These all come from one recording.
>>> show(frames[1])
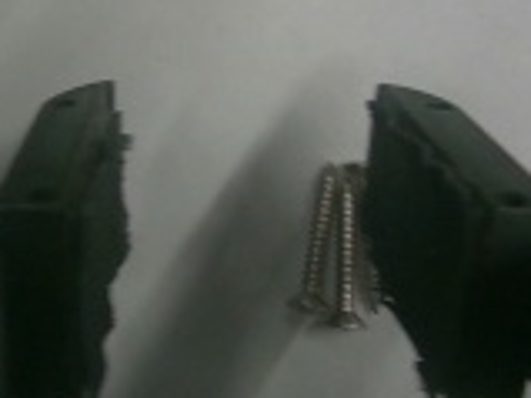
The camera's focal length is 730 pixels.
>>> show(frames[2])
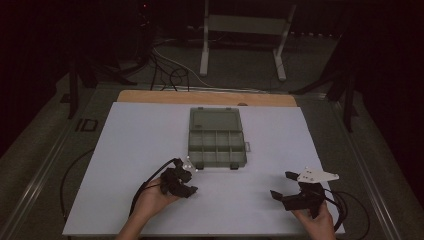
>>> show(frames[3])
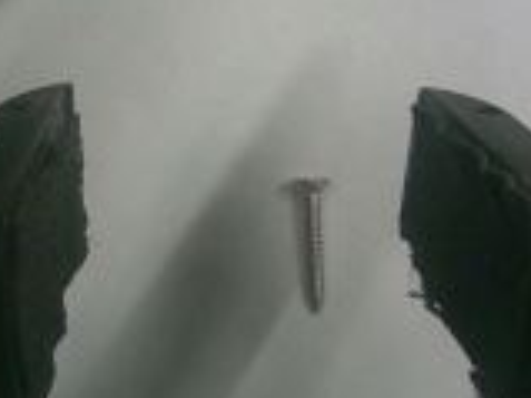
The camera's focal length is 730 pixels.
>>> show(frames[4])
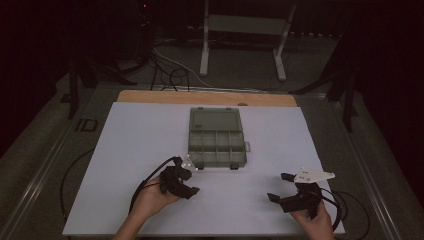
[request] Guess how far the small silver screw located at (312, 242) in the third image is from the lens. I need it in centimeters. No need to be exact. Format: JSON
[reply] {"result_cm": 14}
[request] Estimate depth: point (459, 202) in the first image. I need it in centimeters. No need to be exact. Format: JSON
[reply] {"result_cm": 8}
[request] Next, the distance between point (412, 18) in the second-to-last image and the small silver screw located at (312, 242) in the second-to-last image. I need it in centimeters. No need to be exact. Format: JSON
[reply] {"result_cm": 5}
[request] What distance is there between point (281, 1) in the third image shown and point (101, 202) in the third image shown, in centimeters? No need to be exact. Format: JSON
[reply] {"result_cm": 5}
